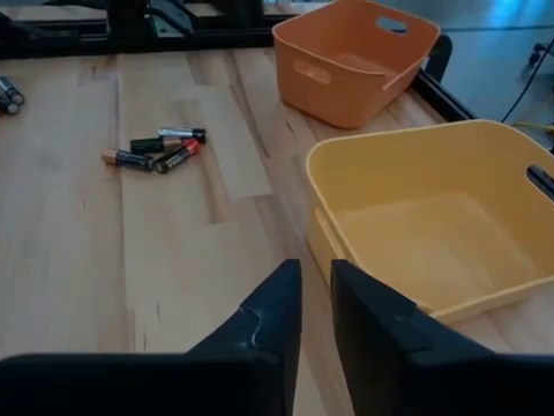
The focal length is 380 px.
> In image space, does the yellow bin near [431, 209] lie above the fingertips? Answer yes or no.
yes
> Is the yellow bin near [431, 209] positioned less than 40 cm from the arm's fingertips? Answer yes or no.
yes
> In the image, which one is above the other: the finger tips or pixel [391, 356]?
the finger tips
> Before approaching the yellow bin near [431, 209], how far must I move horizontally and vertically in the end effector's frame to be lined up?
right 13.5 cm, down 6.7 cm
